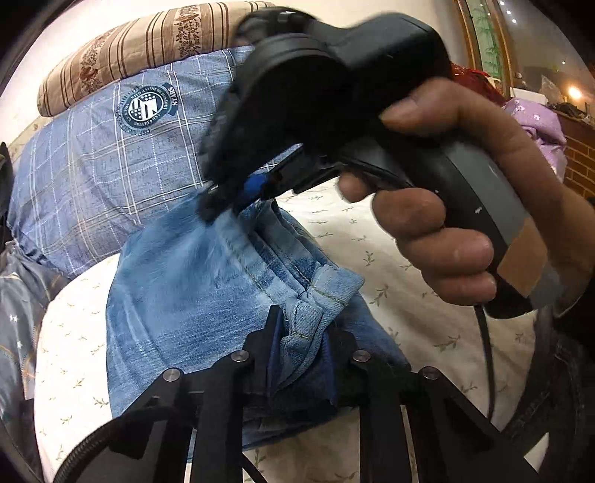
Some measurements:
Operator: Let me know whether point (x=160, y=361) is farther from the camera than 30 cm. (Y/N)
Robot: N
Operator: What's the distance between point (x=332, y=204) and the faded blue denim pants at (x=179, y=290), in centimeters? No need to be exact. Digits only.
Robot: 27
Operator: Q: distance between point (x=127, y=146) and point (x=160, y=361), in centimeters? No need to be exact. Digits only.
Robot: 51
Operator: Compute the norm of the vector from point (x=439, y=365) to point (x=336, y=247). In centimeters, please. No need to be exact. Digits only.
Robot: 17
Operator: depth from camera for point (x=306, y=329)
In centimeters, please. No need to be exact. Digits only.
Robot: 10
